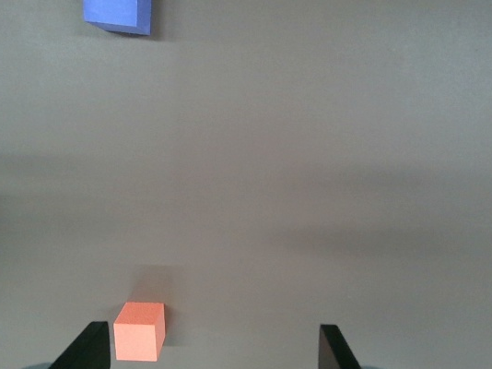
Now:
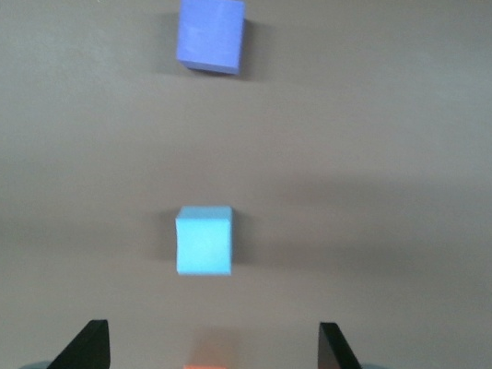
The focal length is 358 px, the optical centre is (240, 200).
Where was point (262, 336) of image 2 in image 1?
[191, 273]
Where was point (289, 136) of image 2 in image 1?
[201, 91]
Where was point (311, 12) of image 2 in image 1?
out of view
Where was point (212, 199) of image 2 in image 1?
[137, 150]
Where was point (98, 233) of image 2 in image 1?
[39, 183]
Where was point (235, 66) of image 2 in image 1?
[136, 26]
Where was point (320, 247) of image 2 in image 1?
[236, 192]
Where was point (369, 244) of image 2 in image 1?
[280, 189]
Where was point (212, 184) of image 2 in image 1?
[136, 137]
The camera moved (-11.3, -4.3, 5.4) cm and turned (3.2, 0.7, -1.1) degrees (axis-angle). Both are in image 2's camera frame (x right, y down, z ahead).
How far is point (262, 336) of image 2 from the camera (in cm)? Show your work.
Same point in image 1: (191, 273)
Lens distortion: small
Without the rotation = (191, 273) rotated by (-3.2, -0.7, 1.1) degrees = (184, 293)
Parallax in x = 184 - 262 = -78 px
Pixels from centre = 184 - 240 = -56 px
Depth = (focal length × move right - pixels from centre × move ahead) / parallax = (358 × (-11.3) - (-56) × 5.4) / (-78) = (-4045.4 - (-302.4)) / (-78) = -3743 / (-78) = 48.0 cm
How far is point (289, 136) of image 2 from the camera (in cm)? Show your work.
Same point in image 1: (201, 91)
Lens distortion: small
Without the rotation = (201, 91) rotated by (-3.2, -0.7, 1.1) degrees = (199, 112)
Parallax in x = 199 - 289 = -90 px
Pixels from centre = 199 - 240 = -41 px
Depth = (focal length × move right - pixels from centre × move ahead) / parallax = (358 × (-11.3) - (-41) × 5.4) / (-90) = (-4045.4 - (-221.4)) / (-90) = -3824 / (-90) = 42.5 cm
